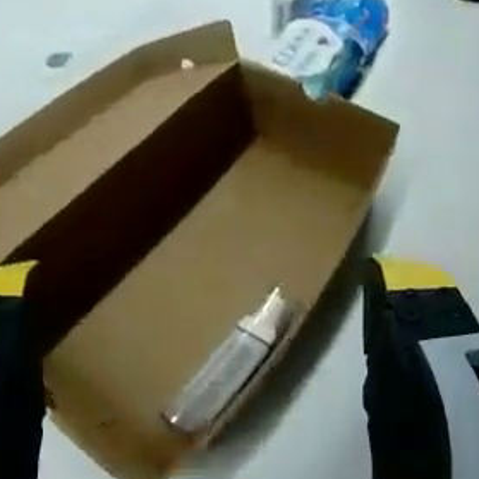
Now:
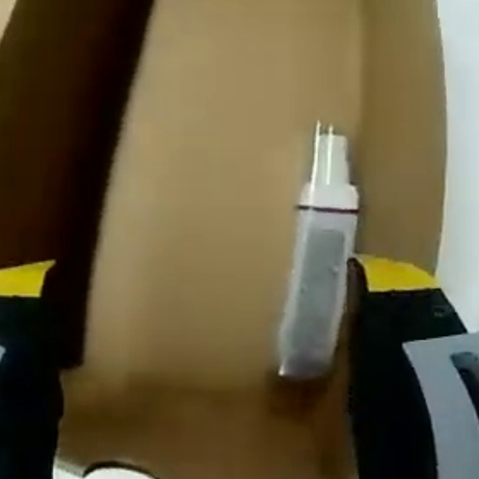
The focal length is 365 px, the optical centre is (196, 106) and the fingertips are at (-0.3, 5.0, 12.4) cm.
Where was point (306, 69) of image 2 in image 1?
[290, 253]
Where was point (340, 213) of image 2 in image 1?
[261, 343]
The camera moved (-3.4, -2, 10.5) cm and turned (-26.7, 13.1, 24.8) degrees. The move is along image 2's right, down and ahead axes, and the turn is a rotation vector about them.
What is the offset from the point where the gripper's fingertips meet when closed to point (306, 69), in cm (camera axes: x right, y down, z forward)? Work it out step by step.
Match in image 1: (290, 253)
Lens distortion: too large to triangulate
Estimated depth ≈ 19.3 cm
Right of the camera ≈ 6.1 cm
Down from the camera ≈ -2.0 cm
From the fingertips = (right, down, depth) − fingertips = (6.1, -2.0, 19.3) − (-0.3, 5.0, 12.4) = (6.4, -7.0, 6.9) cm
Is that point where the fingertips would close? no
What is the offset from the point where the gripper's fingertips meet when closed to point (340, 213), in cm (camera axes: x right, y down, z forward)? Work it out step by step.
Match in image 1: (261, 343)
Lens distortion: too large to triangulate
Estimated depth ≈ 14.3 cm
Right of the camera ≈ 6.2 cm
Down from the camera ≈ 4.6 cm
From the fingertips = (right, down, depth) − fingertips = (6.2, 4.6, 14.3) − (-0.3, 5.0, 12.4) = (6.5, -0.4, 1.9) cm
Is that point where the fingertips would close? no
